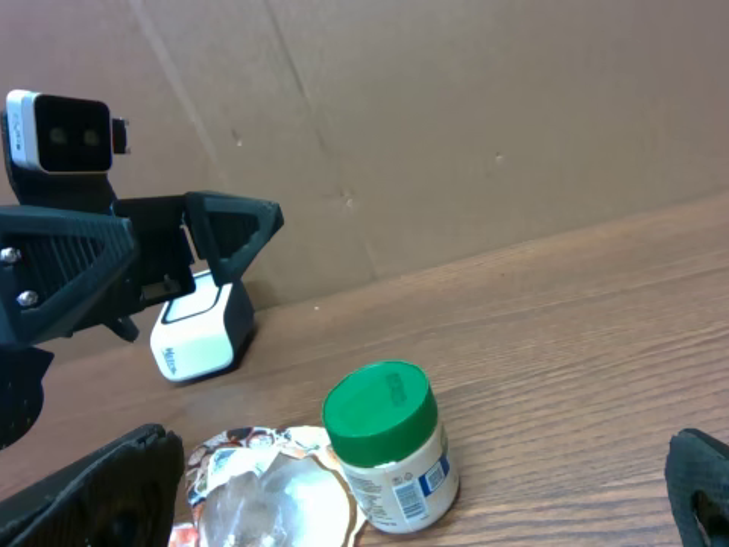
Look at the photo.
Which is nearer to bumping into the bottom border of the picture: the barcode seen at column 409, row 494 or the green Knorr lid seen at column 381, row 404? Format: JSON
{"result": "the barcode"}
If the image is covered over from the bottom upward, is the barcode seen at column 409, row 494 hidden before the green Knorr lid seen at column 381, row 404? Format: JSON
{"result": "yes"}
